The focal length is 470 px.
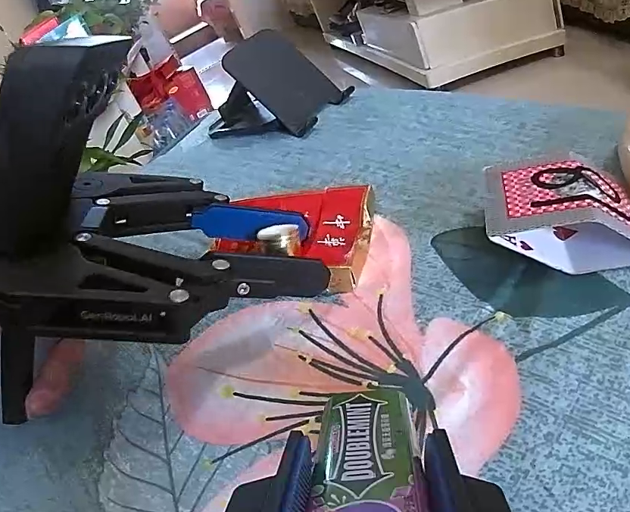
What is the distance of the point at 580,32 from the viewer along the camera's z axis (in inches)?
59.47

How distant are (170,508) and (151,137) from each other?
135.5cm

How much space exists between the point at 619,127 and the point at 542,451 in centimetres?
21.8

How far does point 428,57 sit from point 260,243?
4.359 ft

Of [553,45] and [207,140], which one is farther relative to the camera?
[553,45]

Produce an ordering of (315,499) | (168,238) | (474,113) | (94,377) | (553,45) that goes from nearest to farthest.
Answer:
(315,499) < (94,377) < (474,113) < (168,238) < (553,45)

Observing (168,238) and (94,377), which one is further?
(168,238)

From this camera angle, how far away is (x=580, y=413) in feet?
0.431

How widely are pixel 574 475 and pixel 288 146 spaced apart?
12.00 inches

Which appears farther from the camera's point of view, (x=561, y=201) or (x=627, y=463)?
(x=561, y=201)

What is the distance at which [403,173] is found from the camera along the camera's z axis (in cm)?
27.9

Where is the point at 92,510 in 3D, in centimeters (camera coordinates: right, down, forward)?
(-11.3, 11.7, 18.2)

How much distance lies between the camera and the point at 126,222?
220 millimetres

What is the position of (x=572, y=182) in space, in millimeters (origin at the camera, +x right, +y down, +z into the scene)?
(110, -36, 179)

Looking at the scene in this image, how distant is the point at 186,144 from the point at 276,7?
318.4 centimetres

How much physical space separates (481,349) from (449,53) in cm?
142.4

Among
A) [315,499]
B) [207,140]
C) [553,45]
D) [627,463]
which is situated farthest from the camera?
[553,45]

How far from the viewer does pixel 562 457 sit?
0.405ft

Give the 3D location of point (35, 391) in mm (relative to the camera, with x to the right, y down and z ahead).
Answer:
(-152, 66, 209)

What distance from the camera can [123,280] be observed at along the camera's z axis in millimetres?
157

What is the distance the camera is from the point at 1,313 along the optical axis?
14.2cm

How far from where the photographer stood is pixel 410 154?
291mm

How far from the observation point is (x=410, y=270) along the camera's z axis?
216mm
